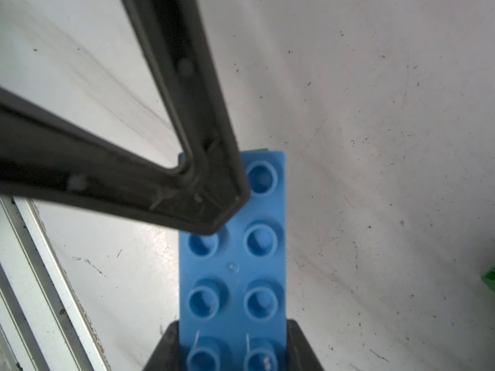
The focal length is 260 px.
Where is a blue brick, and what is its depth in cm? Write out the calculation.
Location: (232, 264)
Edge pixels: (179, 268), (285, 267)
Size in pixels = √((285 − 179)² + (268 − 267)²) = 106 px
Real size ≈ 3.1 cm
Distance from the camera = focal length × real size / size in pixels = 260 × 3.1 / 106 = 7.6 cm
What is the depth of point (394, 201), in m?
0.171
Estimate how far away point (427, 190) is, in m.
0.170
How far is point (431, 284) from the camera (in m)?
0.169
